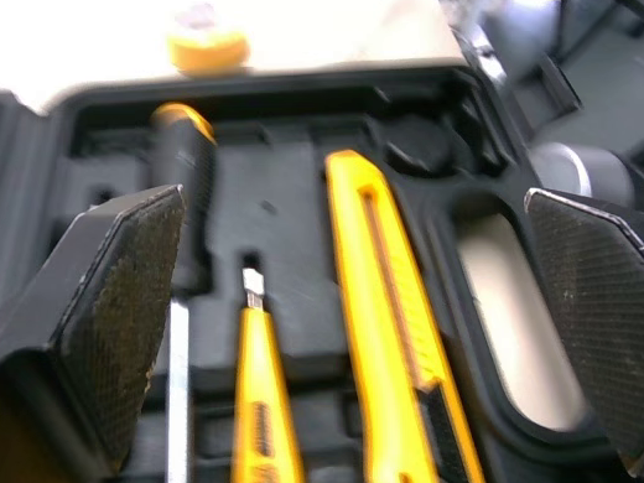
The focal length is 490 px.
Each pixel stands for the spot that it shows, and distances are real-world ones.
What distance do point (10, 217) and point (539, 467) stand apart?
19.8cm

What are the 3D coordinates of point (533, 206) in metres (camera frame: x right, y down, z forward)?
(0.042, -0.007, 0.096)

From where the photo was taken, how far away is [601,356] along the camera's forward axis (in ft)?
0.247

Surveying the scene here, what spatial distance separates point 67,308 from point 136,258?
0.055 ft

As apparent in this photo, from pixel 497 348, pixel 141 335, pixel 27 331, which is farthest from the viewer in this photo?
pixel 497 348

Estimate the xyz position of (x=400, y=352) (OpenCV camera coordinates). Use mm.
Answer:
(24, 34, 152)

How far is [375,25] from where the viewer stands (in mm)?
315

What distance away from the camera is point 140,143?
21.0cm

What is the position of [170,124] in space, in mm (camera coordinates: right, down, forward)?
(-62, -48, 197)

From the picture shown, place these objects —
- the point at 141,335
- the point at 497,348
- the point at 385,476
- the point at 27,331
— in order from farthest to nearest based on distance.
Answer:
the point at 497,348 > the point at 385,476 > the point at 141,335 > the point at 27,331

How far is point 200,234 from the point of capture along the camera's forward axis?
17.9 cm

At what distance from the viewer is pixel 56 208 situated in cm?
18.9

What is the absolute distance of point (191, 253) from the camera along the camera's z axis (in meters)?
0.174

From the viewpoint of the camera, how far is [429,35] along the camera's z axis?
1.006 feet

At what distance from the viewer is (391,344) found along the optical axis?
0.151 metres

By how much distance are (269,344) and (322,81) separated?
0.377 ft

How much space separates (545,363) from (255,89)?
0.156 metres

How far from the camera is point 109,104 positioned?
0.661 ft

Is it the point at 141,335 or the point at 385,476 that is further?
the point at 385,476

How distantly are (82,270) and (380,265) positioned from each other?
0.119m

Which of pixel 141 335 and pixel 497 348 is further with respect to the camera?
pixel 497 348
